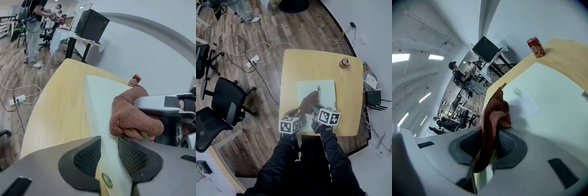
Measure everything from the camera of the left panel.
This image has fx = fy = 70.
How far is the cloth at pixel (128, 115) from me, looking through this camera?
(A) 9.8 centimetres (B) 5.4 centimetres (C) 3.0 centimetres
A
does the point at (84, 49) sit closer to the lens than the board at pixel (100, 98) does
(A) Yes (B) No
B
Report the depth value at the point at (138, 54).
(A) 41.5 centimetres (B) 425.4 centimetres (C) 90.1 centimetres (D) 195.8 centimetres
C
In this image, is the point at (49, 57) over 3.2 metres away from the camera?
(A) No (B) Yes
A
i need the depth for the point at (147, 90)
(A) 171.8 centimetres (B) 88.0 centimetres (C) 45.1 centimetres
B
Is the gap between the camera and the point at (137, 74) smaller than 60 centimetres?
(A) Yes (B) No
B
